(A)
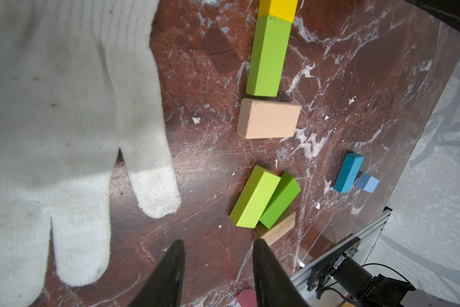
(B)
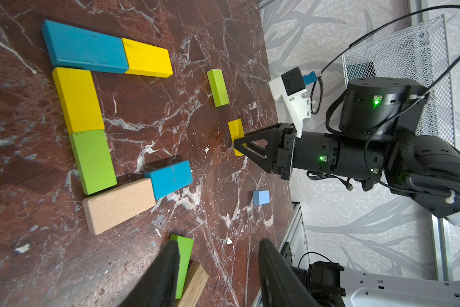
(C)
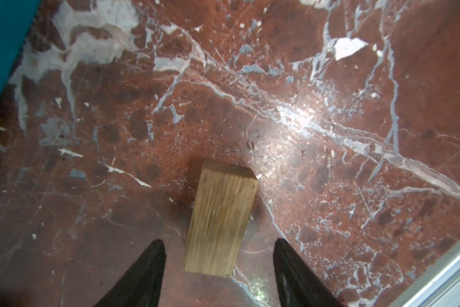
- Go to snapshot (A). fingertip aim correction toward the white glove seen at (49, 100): 8 cm to the left, 7 cm up
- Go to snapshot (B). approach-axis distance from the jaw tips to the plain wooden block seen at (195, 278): 7 cm
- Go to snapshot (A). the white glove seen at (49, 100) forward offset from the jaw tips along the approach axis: 2 cm
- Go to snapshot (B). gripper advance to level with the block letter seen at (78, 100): 9 cm
